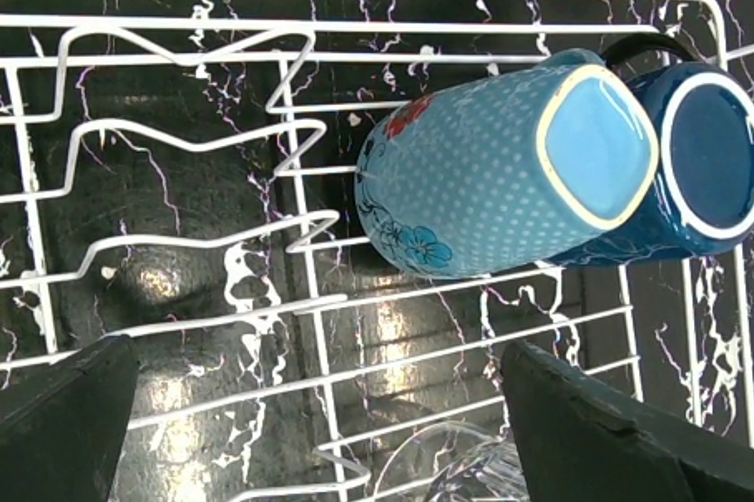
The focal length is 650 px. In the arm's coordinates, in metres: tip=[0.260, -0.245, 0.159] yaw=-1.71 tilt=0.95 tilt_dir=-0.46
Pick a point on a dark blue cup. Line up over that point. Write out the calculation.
Dark blue cup: pixel (701, 206)
Where the gripper would land: (188, 318)
Gap right in the image ≈ 0.187 m
Gap up in the image ≈ 0.049 m
Image right, in the arm's axes = (cos(yaw), sin(yaw)) = (cos(-1.71), sin(-1.71)) = (-0.139, -0.990)
Image up, in the arm's axes = (-sin(yaw), cos(yaw)) = (0.990, -0.139)
Move = gap right × image right + gap up × image up = 0.187 × (-0.139, -0.990) + 0.049 × (0.990, -0.139) = (0.023, -0.192) m
Target = tip + move = (0.260, -0.245) + (0.023, -0.192) = (0.283, -0.437) m
Length of the move = √(0.023² + (-0.192)²) = 0.193 m
Already lined up (within 0.02 m)? 0.193 ≥ 0.02, so no
